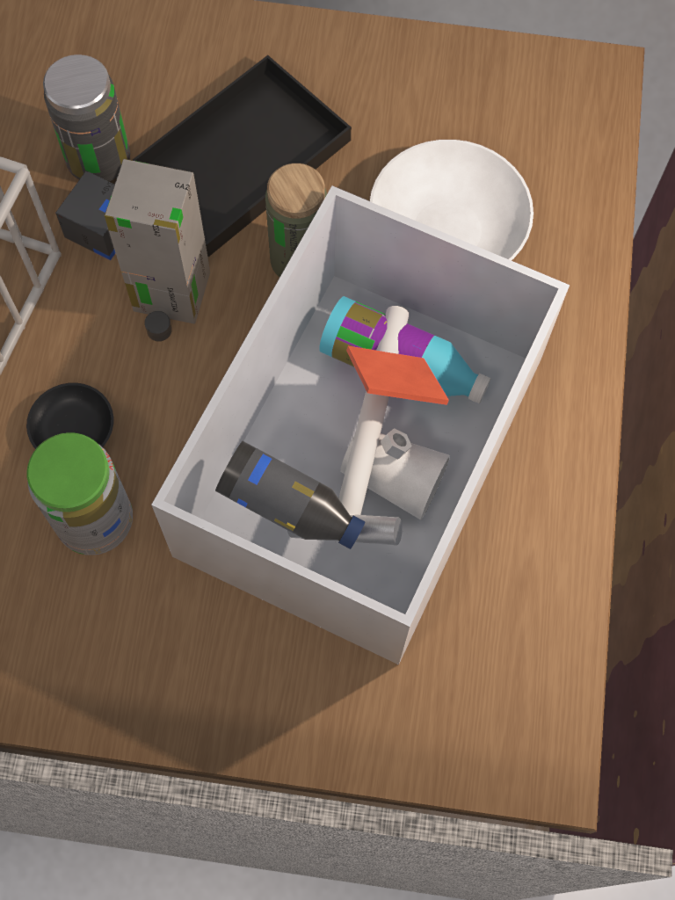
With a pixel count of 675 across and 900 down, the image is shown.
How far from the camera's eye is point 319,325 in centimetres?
138.8

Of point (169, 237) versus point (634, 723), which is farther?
point (634, 723)

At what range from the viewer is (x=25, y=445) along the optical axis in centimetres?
133.6

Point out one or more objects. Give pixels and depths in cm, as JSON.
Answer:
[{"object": "bowl", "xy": [70, 414], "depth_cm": 134.5}, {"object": "tile", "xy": [396, 375], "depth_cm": 124.4}]

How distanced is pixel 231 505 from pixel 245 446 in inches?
6.40

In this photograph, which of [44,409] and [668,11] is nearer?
[44,409]

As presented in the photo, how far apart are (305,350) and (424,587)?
37.3cm

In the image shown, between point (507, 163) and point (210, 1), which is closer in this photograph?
point (507, 163)

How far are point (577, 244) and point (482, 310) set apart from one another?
18.5 cm

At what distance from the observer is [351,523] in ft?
3.81

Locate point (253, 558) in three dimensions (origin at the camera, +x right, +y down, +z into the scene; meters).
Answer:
(-0.077, 0.100, 1.137)

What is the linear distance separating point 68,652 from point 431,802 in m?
0.39

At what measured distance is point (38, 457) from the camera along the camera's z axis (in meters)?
1.17

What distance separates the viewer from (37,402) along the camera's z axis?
1.33 m

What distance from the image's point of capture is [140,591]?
50.36 inches

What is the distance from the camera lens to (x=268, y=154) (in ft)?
4.82

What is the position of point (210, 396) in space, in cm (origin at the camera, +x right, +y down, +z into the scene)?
(-13.9, -5.8, 135.9)

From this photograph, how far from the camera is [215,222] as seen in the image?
143.4 cm
